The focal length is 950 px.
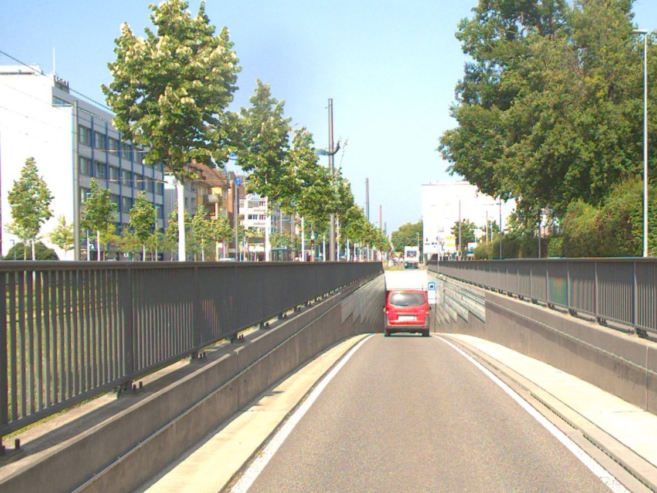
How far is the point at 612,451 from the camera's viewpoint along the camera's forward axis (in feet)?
27.6

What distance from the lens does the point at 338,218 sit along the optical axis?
5624 cm

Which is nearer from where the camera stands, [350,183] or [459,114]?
[350,183]

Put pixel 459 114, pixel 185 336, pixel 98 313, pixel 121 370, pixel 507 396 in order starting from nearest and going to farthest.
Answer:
pixel 98 313 → pixel 121 370 → pixel 185 336 → pixel 507 396 → pixel 459 114

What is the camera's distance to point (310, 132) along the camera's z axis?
1416 inches

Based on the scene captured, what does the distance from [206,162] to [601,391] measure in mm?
7289

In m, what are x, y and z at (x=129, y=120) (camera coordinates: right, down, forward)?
(-3.18, -1.93, 15.74)

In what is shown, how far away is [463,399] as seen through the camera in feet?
40.8

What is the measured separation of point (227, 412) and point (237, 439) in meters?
1.36

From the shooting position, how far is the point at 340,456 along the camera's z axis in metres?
8.38

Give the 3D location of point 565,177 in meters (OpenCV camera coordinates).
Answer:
(14.59, -4.04, 57.35)

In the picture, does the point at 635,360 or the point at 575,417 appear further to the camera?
the point at 635,360

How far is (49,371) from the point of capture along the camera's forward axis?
5.94m

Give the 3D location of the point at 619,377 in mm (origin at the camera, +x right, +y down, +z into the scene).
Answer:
(3945, 1692, 12483)

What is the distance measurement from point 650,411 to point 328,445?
161 inches

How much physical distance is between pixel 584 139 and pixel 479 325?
1045 inches

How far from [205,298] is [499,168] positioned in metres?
54.4

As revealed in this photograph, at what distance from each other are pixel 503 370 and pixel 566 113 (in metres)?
47.7

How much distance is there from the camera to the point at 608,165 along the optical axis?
185 ft

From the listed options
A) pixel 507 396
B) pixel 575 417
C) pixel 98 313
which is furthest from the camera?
pixel 507 396

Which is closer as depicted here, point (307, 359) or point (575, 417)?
point (575, 417)

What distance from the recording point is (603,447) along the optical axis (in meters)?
8.61

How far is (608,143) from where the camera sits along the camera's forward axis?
5705cm
